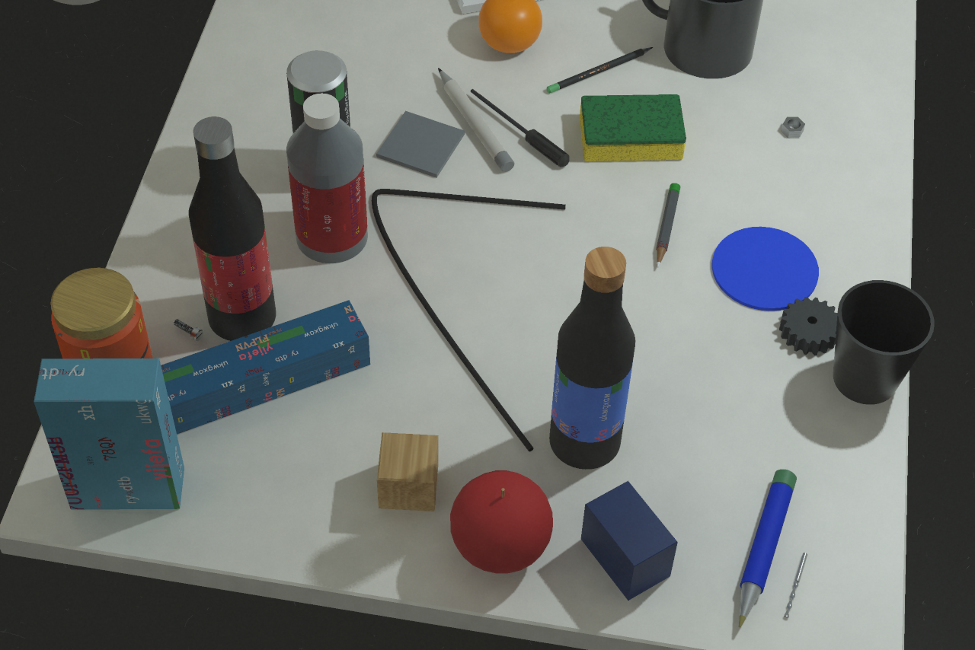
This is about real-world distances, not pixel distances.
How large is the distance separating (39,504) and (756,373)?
61.1 centimetres

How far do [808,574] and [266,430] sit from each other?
0.46 meters

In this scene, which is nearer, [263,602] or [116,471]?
[116,471]

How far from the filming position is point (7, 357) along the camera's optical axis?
2.33 meters

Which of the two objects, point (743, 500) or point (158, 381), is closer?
point (158, 381)

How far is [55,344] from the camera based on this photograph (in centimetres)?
235.0

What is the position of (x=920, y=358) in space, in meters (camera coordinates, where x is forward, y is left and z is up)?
(2.364, -0.619, -0.047)

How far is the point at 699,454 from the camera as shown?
1380 millimetres

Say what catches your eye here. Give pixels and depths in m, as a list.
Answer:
- gear (809, 326): 1.445 m

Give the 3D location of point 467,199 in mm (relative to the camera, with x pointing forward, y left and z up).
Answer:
(1546, 19, 117)

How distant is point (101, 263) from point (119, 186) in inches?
6.12

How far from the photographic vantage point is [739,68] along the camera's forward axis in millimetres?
1658

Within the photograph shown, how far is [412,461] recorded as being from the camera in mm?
1316

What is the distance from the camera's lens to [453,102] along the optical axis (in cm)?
162.1

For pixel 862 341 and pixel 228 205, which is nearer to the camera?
pixel 228 205

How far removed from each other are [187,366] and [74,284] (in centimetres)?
11.4

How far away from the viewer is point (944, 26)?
2.80 m

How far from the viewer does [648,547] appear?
1262 millimetres
